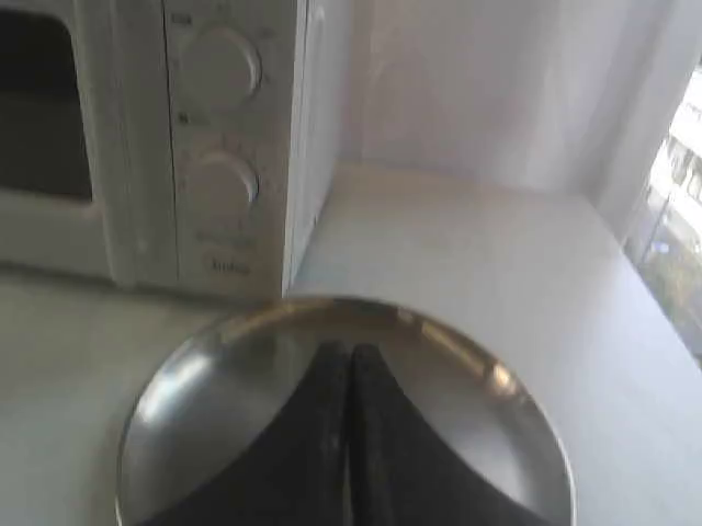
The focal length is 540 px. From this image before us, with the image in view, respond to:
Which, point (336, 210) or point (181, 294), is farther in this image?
point (336, 210)

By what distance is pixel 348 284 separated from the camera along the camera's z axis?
49.7 centimetres

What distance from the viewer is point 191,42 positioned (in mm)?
333

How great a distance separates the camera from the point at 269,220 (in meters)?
0.40

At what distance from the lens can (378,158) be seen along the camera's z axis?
0.80 meters

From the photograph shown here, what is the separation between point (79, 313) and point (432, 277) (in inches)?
12.04

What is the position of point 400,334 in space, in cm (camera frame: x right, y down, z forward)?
(3.9, 7.3, 41.3)

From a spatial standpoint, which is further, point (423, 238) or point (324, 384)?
point (423, 238)

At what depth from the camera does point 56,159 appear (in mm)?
385

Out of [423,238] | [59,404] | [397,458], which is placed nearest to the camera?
[397,458]

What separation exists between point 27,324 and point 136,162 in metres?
0.15

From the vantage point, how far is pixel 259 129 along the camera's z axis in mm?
361

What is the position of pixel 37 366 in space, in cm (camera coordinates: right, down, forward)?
(-21.4, 8.8, 37.4)

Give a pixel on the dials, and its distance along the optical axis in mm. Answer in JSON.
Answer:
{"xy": [219, 185], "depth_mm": 376}

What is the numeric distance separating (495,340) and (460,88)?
0.41 metres

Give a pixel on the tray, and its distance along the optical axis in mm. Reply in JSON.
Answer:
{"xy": [207, 373], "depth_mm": 357}

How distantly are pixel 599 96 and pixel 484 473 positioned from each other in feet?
1.88

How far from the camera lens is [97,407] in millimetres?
346

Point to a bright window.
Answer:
(674, 197)

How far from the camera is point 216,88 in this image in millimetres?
344
